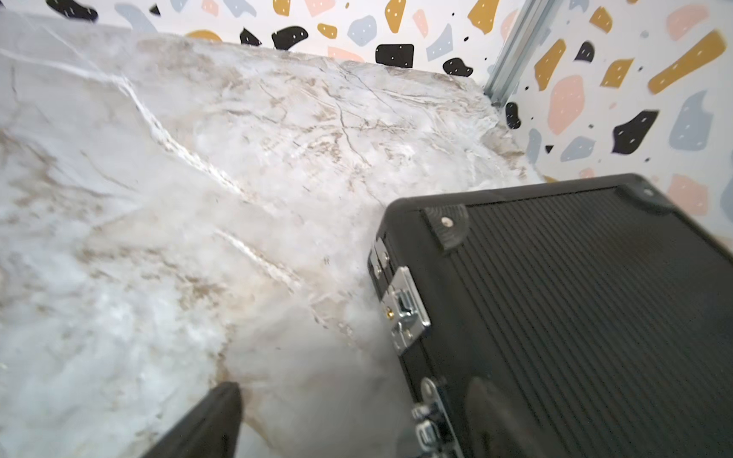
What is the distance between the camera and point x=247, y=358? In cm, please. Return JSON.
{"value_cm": 14.4}

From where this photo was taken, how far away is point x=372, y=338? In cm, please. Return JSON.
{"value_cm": 16.4}

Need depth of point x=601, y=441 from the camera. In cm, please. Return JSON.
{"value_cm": 9.6}

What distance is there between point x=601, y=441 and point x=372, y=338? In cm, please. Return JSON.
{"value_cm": 10.1}

